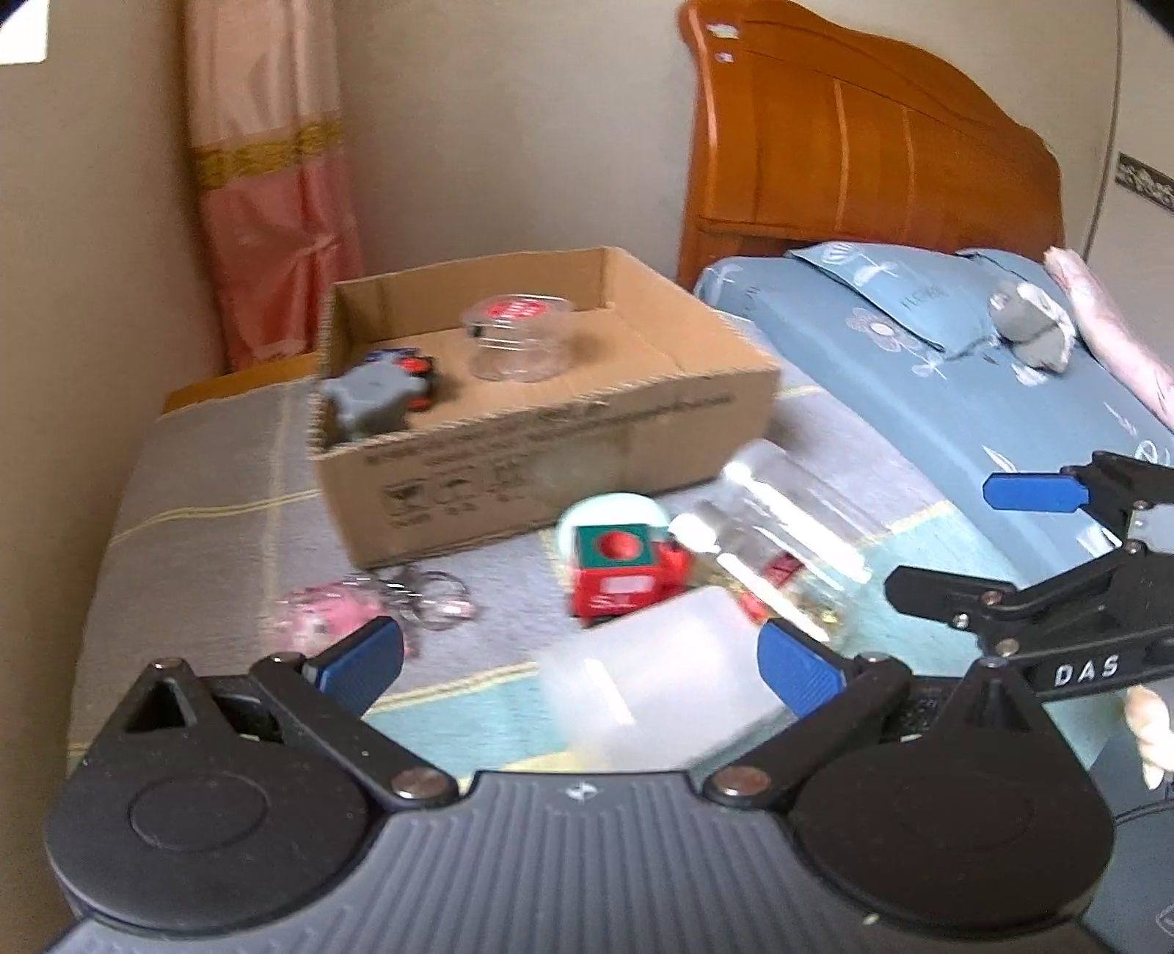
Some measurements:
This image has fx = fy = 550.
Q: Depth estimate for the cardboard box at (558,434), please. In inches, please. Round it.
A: 10 in.
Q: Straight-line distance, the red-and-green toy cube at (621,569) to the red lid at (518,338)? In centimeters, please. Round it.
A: 20 cm.
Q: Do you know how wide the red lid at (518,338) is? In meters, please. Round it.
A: 0.07 m.
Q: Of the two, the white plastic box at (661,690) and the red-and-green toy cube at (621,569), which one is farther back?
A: The red-and-green toy cube.
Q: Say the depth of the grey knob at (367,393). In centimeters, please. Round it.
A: 24 cm.
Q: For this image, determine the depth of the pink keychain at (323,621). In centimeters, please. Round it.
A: 22 cm.
